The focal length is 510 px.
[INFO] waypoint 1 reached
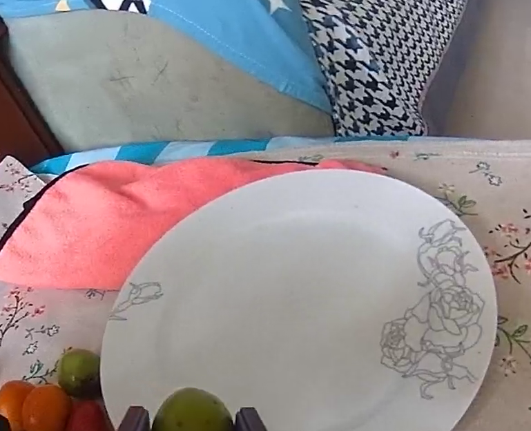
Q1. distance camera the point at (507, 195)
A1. about 12 inches

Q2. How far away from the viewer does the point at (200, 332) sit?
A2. about 11 inches

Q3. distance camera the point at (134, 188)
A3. about 15 inches

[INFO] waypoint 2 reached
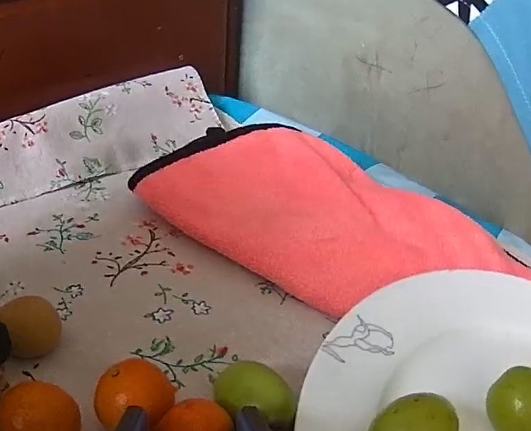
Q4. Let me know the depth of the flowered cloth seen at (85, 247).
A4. about 11 inches

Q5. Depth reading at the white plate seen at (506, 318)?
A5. about 9 inches

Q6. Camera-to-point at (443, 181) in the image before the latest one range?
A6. about 13 inches

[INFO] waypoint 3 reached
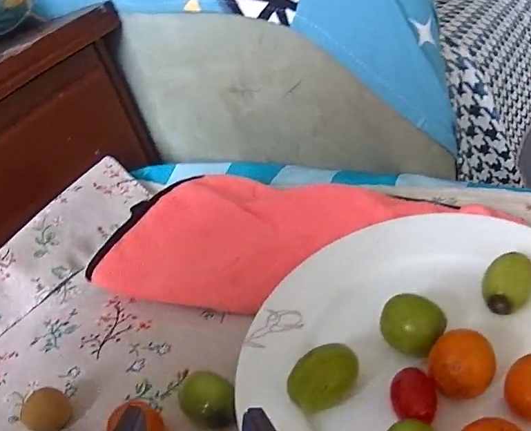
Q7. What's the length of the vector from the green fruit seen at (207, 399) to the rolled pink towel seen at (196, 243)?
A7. about 5 inches

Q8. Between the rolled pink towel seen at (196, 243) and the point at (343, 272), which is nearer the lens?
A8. the point at (343, 272)

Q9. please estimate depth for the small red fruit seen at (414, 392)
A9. about 8 inches

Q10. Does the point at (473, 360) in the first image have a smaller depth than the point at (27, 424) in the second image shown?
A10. no

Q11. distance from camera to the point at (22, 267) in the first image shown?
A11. about 14 inches

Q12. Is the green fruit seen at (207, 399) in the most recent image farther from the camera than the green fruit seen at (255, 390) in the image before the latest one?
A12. yes

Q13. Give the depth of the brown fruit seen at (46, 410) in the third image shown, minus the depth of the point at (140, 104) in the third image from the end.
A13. -8 inches

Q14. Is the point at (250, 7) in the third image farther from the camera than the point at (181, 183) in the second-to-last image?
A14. yes

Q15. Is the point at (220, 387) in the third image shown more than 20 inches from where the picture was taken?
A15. no

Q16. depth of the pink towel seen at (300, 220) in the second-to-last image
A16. about 11 inches

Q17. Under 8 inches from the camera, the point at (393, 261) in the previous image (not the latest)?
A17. no

